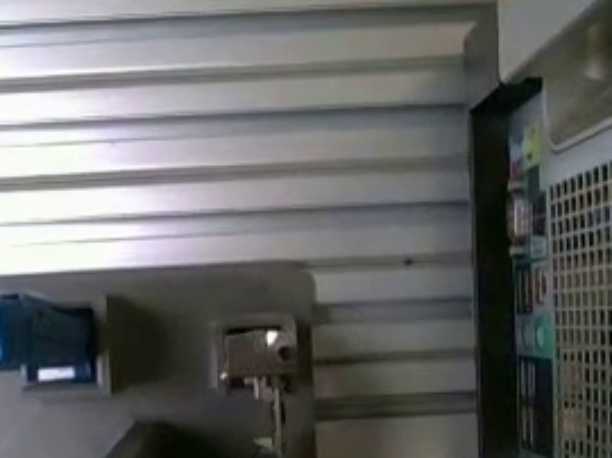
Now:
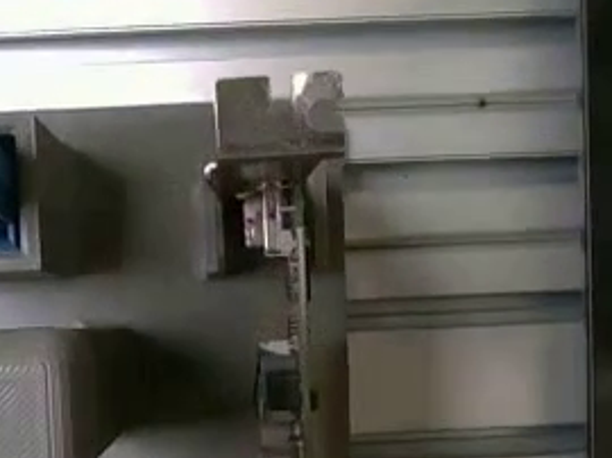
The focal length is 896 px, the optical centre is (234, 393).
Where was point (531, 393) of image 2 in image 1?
out of view
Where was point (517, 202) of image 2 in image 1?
[434, 330]
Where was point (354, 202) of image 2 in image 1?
[320, 331]
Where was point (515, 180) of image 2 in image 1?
[432, 314]
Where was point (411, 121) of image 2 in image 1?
[358, 274]
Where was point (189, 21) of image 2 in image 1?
[203, 207]
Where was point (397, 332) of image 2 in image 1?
[350, 421]
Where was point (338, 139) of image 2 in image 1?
[293, 366]
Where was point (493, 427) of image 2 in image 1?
out of view
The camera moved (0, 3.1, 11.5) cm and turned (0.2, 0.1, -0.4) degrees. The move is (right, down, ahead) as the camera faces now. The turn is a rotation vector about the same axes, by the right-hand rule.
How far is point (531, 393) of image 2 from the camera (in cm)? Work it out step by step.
Match in image 1: out of view, so can't triangulate
Estimated depth ≈ 26.4 cm
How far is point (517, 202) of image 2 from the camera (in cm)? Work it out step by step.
Match in image 1: (434, 330)
Lens distortion: small
Without the rotation = (434, 330) rotated by (-0.2, -0.1, 0.4) degrees = (433, 335)
Parallax in y = 335 - 202 = 133 px
Pixels from centre = 335 - 393 = -58 px
Depth = (focal length * move down - pixels from centre * move ahead) / parallax = (896 * 3.1 - (-58) * 11.5) / 133 = (2777.6 - (-667)) / 133 = 3444.6 / 133 = 25.9 cm
